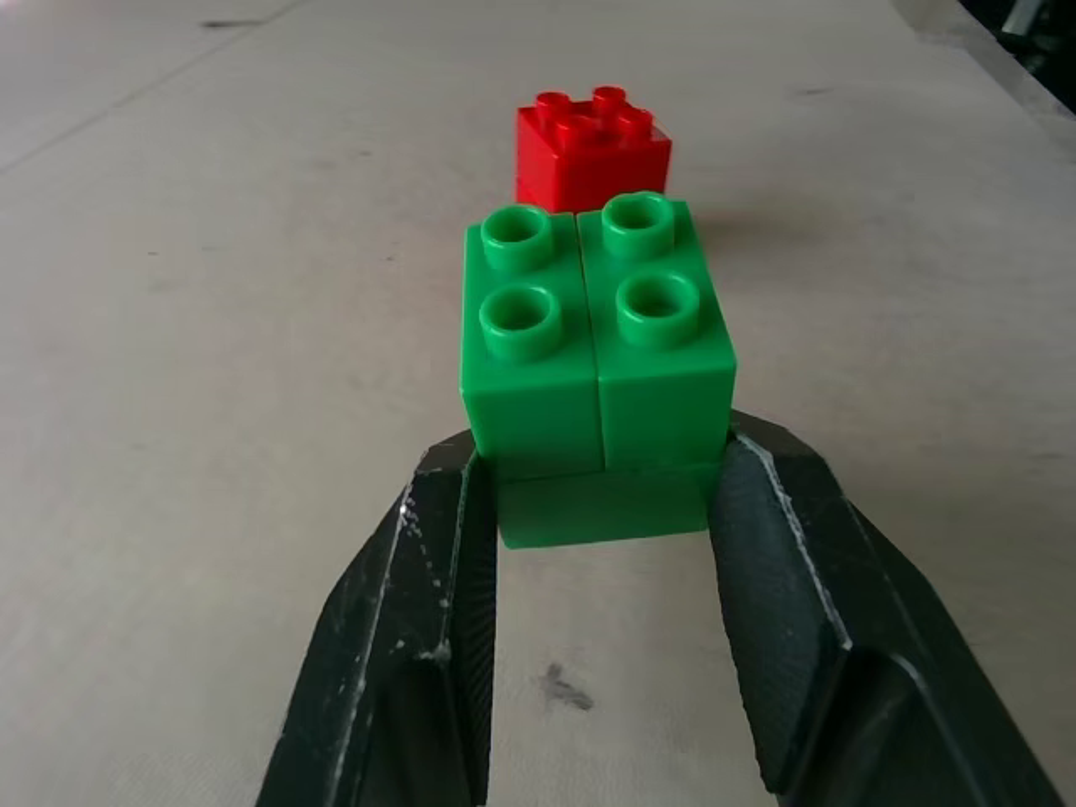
At full length, the green cube at (528, 379) measures close to 4 centimetres.
